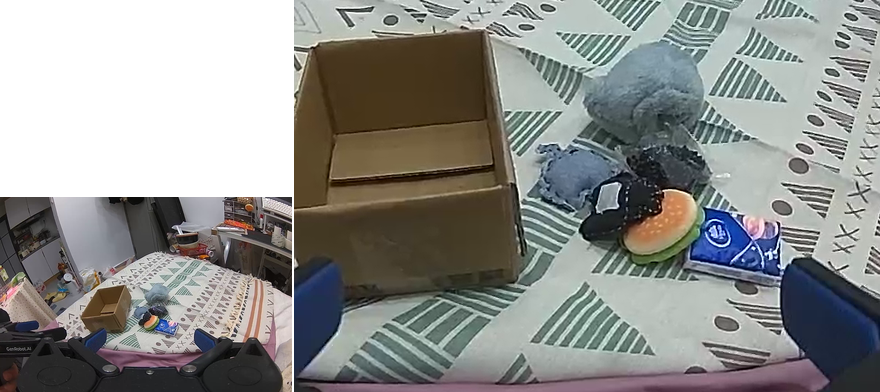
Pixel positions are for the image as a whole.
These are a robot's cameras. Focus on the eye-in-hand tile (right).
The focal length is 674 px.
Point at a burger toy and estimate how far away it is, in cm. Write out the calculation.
Location: (662, 224)
Endpoints: (636, 261), (695, 200)
Apparent size = sqrt((695 - 636)^2 + (261 - 200)^2) = 85 px
Physical size: about 6.4 cm
Depth = focal length * physical size / apparent size = 674 * 6.4 / 85 = 50.7 cm
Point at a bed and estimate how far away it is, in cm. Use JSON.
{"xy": [843, 60], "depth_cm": 72.6}
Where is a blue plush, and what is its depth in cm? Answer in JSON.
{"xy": [644, 97], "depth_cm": 55.6}
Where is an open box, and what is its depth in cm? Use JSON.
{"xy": [400, 170], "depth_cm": 57.0}
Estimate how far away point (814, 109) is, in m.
0.658
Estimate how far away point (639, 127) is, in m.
0.565
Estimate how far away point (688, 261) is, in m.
0.491
